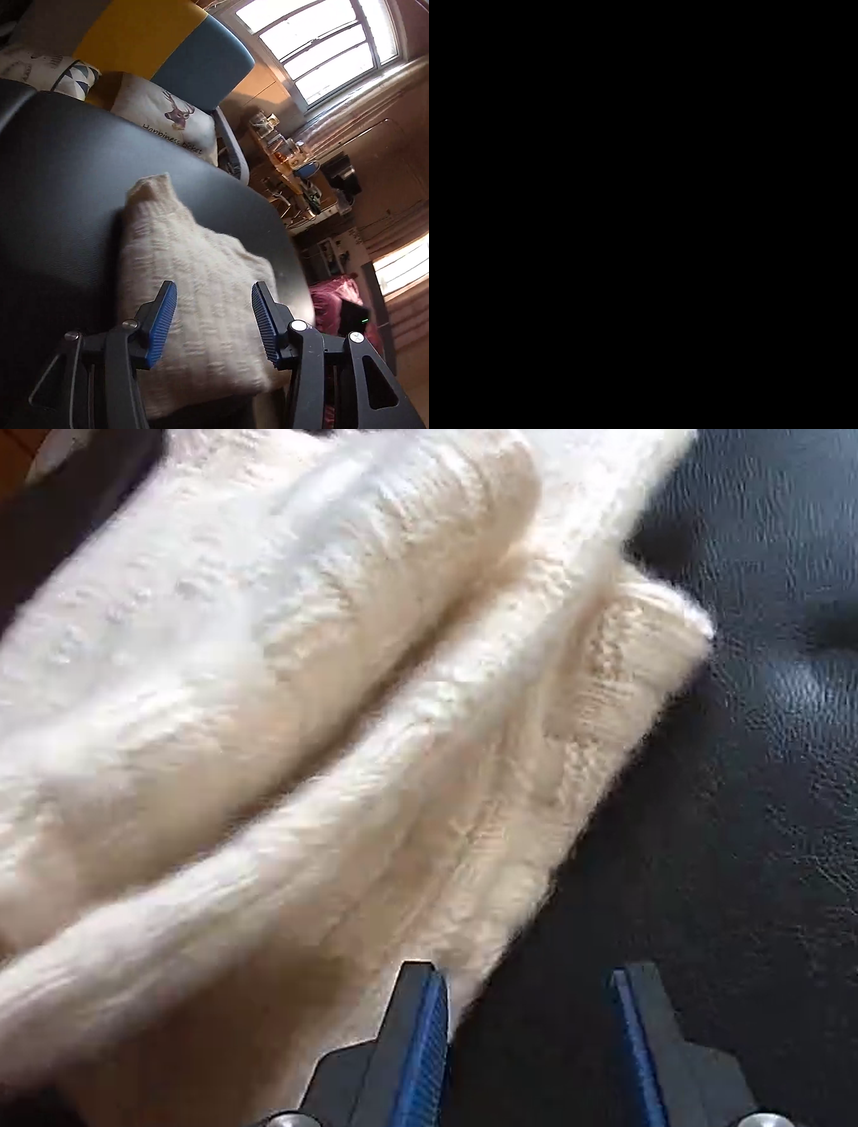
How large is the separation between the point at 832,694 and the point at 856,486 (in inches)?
3.23

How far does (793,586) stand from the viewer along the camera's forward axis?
211 millimetres

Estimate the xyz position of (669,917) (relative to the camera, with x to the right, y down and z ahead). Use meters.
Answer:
(0.060, 0.035, 0.188)

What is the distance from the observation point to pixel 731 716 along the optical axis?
204mm

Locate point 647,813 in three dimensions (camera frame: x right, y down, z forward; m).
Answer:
(0.059, 0.010, 0.205)

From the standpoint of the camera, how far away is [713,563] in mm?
231

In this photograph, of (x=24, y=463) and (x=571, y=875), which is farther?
(x=24, y=463)

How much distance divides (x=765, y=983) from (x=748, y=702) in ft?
0.260

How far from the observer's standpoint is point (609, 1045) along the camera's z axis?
181mm

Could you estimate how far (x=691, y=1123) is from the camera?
7.6 cm

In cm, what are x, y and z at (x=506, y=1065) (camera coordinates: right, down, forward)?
(1.9, 7.5, 19.3)

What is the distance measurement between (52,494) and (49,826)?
2.592 feet

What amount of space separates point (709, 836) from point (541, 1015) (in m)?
0.064

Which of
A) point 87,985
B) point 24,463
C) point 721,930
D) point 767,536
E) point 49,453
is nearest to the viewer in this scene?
point 87,985

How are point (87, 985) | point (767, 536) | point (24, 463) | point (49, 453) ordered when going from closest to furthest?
point (87, 985) < point (767, 536) < point (49, 453) < point (24, 463)

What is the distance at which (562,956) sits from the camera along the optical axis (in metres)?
0.199

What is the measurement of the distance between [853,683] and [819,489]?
79mm

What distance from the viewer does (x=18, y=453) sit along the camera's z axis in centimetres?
139.2

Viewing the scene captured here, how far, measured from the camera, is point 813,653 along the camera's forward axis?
198 millimetres

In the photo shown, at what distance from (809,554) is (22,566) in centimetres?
71.2

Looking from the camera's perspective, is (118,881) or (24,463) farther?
(24,463)

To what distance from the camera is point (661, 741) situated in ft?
0.698
